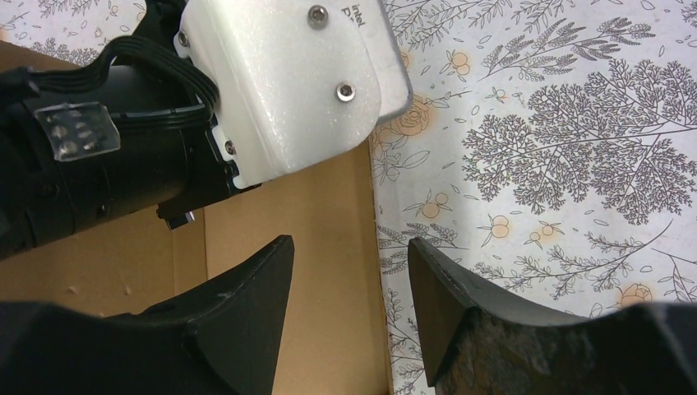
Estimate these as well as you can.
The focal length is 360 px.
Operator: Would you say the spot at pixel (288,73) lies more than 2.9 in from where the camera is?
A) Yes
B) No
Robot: A
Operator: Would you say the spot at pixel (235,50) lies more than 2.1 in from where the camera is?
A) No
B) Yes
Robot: B
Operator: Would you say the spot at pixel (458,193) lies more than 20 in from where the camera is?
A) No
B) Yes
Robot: A
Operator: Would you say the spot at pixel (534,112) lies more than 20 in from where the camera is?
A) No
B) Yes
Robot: A
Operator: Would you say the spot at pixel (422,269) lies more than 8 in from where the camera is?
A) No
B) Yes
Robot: A
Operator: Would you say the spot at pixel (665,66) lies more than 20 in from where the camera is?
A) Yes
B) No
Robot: B
